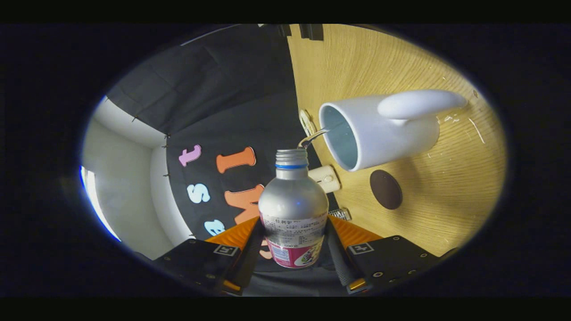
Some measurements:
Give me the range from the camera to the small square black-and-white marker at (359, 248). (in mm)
About 66 mm
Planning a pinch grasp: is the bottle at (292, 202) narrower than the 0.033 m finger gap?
No
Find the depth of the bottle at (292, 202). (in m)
About 0.103 m
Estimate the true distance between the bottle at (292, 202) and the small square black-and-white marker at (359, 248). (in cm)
About 6.0 cm
